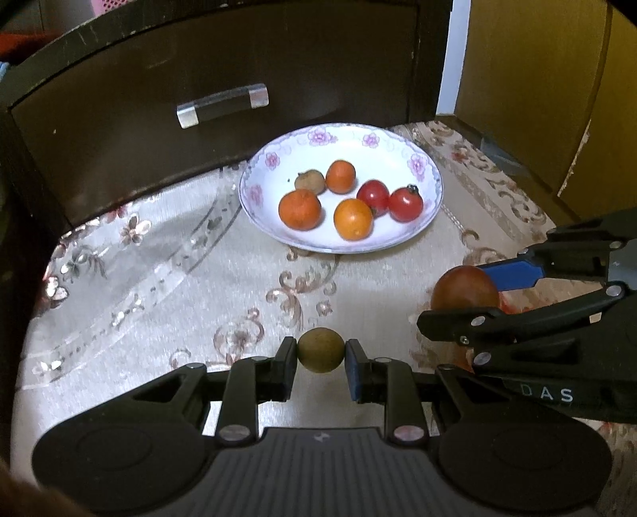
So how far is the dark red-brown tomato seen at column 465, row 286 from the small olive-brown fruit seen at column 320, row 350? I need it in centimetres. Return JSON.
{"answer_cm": 8.4}
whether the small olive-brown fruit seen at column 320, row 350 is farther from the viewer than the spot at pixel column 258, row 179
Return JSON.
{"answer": false}
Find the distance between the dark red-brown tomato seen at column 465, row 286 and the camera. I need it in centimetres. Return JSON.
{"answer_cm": 14.7}
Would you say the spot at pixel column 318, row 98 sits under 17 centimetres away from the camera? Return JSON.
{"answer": false}
